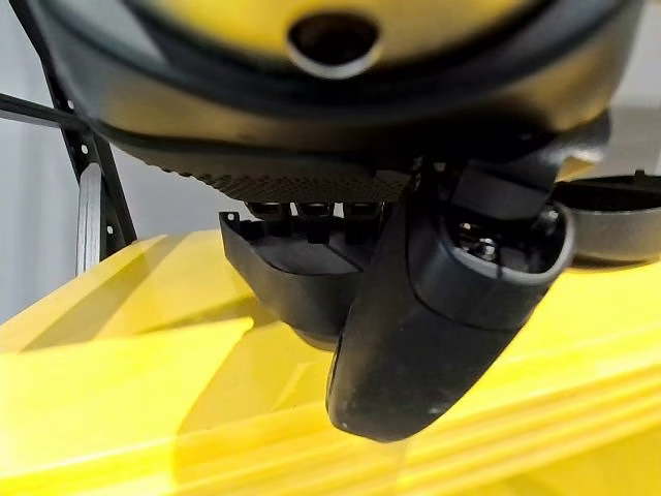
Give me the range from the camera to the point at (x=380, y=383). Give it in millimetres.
75 millimetres
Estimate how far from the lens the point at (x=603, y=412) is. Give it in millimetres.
144 millimetres
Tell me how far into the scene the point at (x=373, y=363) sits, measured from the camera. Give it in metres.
0.074 metres
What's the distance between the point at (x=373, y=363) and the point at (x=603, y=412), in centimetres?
14.0 centimetres
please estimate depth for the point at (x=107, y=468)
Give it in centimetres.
10.8 centimetres
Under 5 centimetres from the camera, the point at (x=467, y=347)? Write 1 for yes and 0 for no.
0
